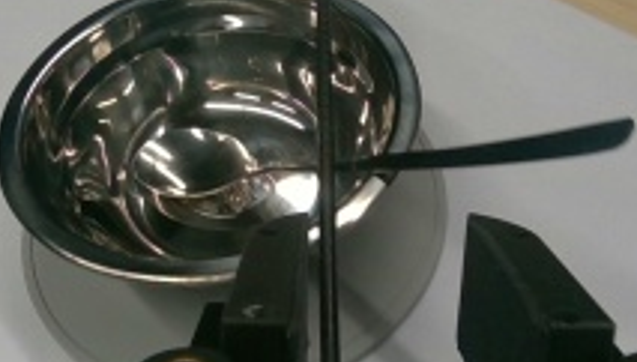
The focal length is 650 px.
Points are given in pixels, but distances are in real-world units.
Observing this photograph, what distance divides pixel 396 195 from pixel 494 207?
0.124ft

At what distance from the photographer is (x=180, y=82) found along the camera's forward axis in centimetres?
26.1

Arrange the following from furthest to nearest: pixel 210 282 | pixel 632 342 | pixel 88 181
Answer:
pixel 88 181
pixel 632 342
pixel 210 282

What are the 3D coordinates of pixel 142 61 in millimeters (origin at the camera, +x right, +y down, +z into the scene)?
(-68, -46, 255)

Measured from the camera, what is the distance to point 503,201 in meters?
0.248

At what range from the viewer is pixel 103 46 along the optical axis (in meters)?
0.245

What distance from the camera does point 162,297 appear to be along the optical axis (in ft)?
0.735

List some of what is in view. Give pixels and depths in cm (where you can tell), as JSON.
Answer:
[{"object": "black-handled spoon", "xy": [521, 151], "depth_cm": 15.9}, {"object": "steel bowl", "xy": [94, 97], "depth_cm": 24.4}, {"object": "black chopstick", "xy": [327, 160]}]

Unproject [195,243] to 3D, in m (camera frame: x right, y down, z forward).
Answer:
(-0.044, 0.023, 0.233)

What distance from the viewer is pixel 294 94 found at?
26.1cm

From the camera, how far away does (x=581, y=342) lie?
0.067 m

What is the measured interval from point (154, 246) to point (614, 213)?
17.0 cm

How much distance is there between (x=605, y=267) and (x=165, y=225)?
15.8cm

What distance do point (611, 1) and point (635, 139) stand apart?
0.122 metres

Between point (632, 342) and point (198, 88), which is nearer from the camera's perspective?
point (632, 342)

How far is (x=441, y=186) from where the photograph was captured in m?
0.249

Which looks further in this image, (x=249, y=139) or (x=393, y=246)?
(x=249, y=139)

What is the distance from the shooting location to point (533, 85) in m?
0.285
